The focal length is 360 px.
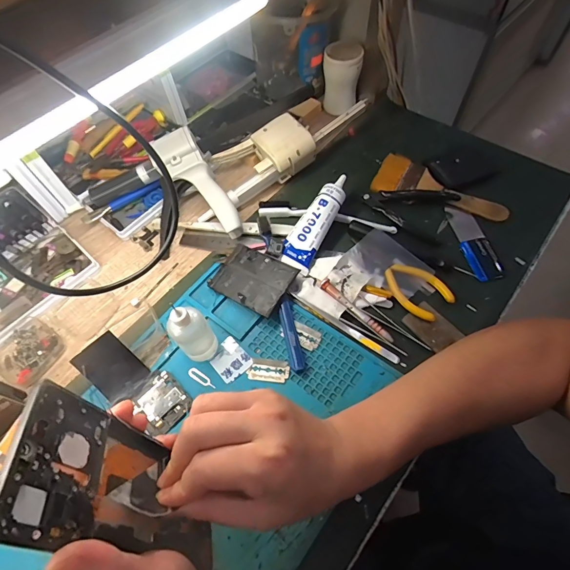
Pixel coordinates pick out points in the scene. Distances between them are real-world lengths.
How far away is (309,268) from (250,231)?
3.59 inches

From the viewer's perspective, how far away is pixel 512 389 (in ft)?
0.90

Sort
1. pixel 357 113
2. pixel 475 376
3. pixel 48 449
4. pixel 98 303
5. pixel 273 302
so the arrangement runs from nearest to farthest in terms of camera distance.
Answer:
pixel 48 449
pixel 475 376
pixel 273 302
pixel 98 303
pixel 357 113

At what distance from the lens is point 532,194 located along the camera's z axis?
49.2 centimetres

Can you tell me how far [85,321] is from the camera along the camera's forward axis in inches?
16.01

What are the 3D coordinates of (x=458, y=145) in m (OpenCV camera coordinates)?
(0.242, -0.195, 0.501)

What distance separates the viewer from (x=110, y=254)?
44.9 centimetres

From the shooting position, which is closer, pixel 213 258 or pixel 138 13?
pixel 138 13

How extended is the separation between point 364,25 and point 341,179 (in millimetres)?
221

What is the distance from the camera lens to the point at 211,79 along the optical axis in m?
0.57

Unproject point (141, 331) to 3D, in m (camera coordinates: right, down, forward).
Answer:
(-0.155, 0.050, 0.388)

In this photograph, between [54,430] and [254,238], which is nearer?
[54,430]

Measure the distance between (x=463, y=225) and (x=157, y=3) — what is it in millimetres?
379

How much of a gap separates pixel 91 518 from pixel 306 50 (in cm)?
54.9

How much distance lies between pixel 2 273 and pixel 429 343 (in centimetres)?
49.9

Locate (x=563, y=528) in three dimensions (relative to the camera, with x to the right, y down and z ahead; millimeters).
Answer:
(347, 303, 446)

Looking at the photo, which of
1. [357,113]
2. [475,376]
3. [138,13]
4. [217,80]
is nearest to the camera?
[138,13]

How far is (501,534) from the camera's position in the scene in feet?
1.51

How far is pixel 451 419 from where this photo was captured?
0.27 m

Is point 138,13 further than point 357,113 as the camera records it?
No

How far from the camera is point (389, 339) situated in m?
0.36

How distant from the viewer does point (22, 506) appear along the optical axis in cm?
16.1

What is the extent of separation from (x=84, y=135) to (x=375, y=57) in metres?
0.42
